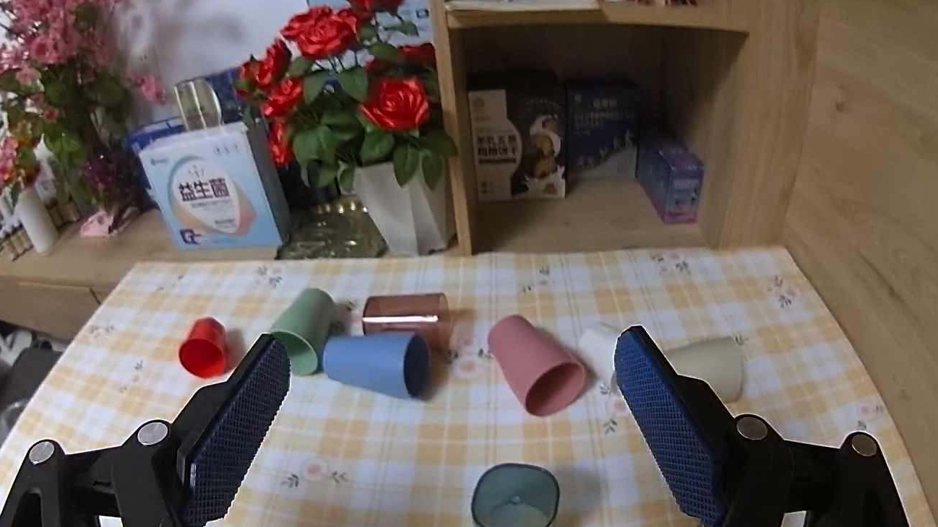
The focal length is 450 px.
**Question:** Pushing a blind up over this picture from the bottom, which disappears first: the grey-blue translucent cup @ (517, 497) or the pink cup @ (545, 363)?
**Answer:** the grey-blue translucent cup

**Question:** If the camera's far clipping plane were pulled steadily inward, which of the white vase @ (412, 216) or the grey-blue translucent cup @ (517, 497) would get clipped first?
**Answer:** the white vase

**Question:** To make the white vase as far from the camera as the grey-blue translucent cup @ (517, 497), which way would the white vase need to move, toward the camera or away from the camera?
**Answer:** toward the camera

